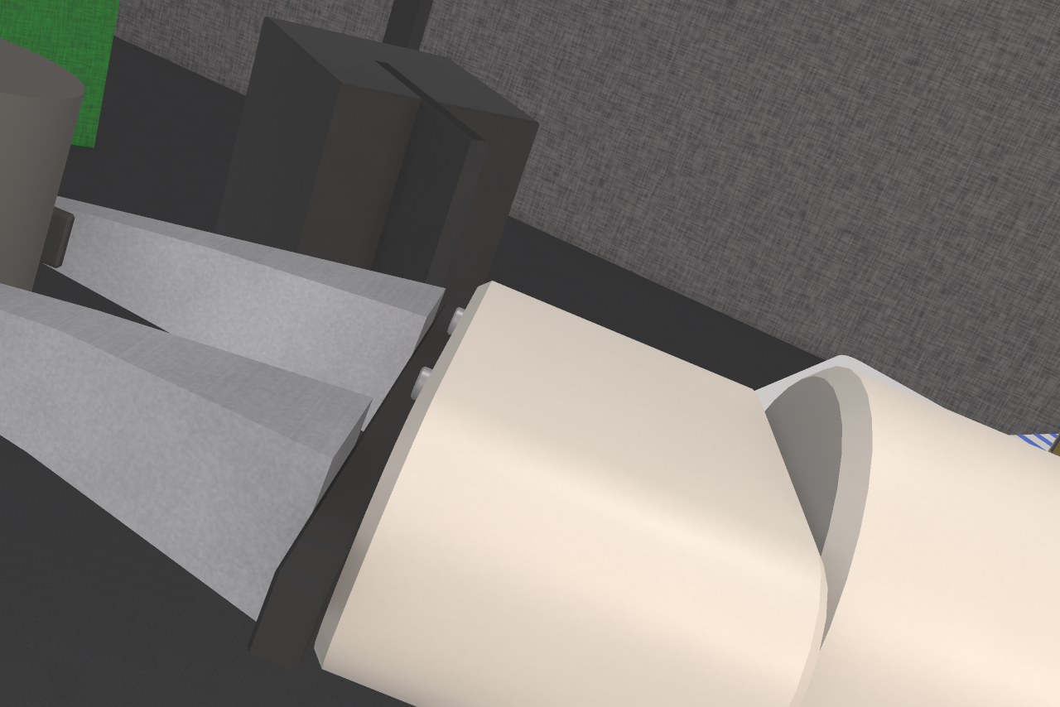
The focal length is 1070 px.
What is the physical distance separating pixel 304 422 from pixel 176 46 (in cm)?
387.0

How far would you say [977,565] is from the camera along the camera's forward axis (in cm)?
14.2

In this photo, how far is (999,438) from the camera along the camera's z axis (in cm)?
16.4

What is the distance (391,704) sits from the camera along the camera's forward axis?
1.386 m

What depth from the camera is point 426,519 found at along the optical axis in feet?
0.412

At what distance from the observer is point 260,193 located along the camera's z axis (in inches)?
81.31

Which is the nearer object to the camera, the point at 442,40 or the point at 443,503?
the point at 443,503

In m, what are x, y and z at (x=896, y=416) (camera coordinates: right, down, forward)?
(0.053, 0.009, 0.155)

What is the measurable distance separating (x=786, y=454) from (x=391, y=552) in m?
0.076

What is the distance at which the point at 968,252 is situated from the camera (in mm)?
2970

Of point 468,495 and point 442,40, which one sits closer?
point 468,495

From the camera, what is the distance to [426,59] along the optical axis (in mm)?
2222

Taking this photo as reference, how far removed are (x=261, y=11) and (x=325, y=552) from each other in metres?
3.684

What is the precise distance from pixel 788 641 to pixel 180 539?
76 mm

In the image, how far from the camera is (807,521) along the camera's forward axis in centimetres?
15.2

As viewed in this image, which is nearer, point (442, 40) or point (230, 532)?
point (230, 532)

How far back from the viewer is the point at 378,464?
0.146 metres

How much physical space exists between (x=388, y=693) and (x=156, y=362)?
52 mm

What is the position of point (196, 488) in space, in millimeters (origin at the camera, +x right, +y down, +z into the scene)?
(-42, 17, 134)

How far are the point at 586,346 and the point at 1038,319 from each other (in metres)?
3.107

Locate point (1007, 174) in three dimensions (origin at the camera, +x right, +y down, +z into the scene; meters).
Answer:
(1.285, -0.483, 2.880)
